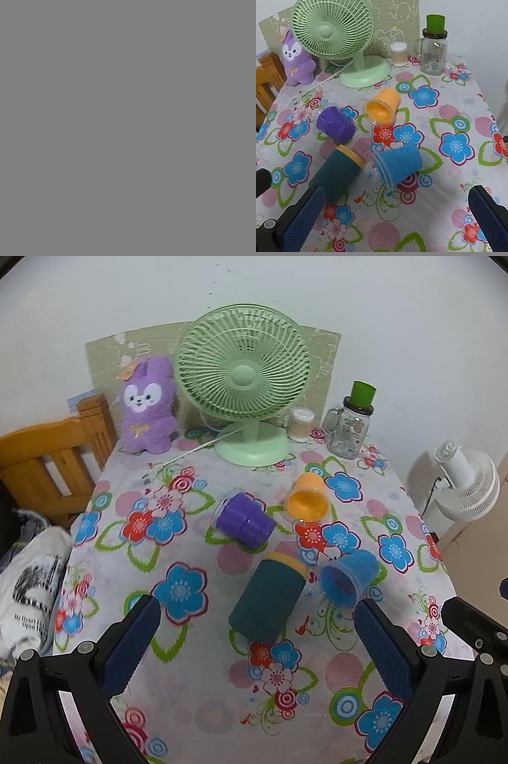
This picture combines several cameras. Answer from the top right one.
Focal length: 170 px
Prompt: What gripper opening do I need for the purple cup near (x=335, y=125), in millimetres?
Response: 61 mm

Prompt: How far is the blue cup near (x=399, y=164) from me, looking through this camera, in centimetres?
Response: 28.7 cm

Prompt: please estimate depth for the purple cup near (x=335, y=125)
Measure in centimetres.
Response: 35.7 cm

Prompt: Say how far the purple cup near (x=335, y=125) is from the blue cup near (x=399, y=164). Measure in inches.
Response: 6.6 in

